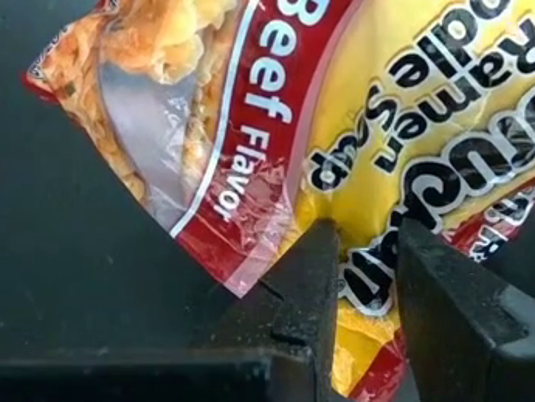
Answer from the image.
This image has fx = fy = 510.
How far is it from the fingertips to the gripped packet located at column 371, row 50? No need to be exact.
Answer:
4 cm
